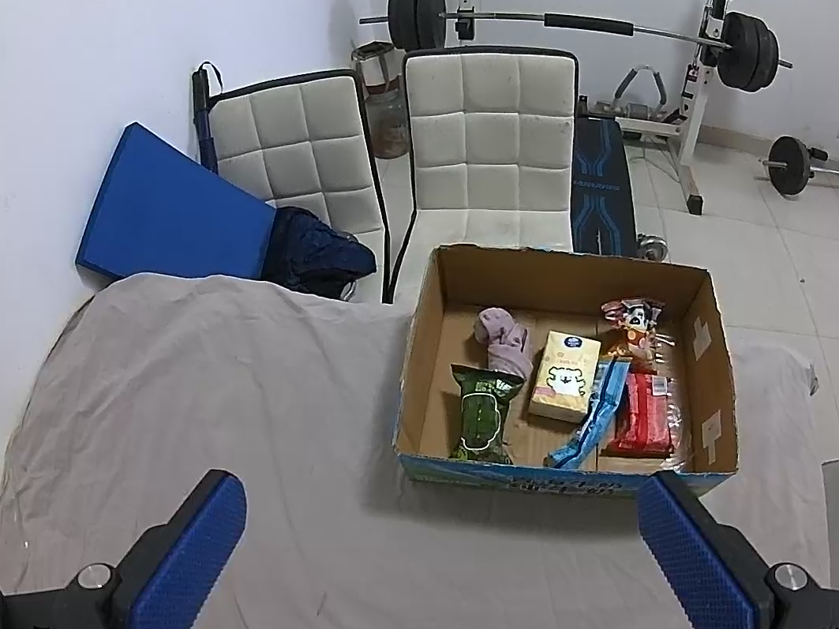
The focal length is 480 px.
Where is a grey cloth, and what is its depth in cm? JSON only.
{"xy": [215, 396], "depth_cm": 58.7}
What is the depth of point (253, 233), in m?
1.024
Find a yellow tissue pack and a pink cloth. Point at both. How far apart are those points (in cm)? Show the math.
Yellow tissue pack: pixel (565, 374), depth ≈ 52.7 cm
Pink cloth: pixel (502, 337), depth ≈ 55.4 cm
Gap in the image plane ≈ 8.0 cm
Depth gap = 55.4 - 52.7 = 2.7 cm
Distance = sqrt(gap in the image plane^2 + depth gap^2) = sqrt(8.0^2 + 2.7^2) = 8.4 cm
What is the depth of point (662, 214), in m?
1.799
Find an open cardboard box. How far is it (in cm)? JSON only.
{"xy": [719, 365], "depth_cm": 46.5}
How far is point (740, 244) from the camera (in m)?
1.683
